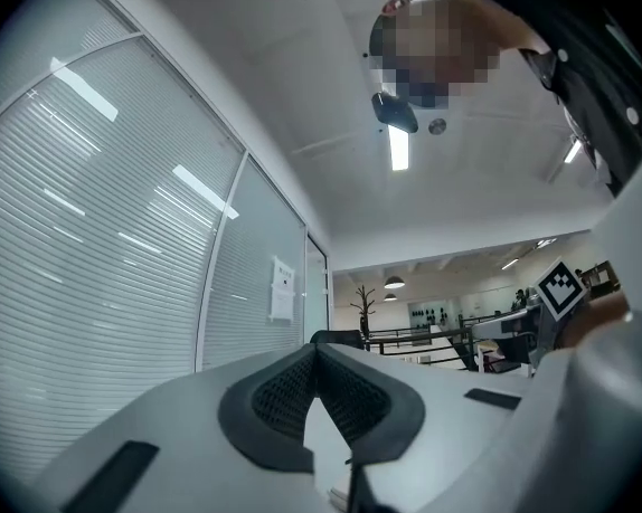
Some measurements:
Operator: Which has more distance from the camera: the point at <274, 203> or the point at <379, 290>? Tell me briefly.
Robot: Looks like the point at <379, 290>.
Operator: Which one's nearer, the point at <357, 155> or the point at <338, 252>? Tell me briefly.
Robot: It looks like the point at <357, 155> is nearer.
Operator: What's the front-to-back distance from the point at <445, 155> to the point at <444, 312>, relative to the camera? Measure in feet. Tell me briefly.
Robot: About 10.7 feet.
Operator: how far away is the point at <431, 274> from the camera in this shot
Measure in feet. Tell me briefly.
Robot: Maybe 18.1 feet.
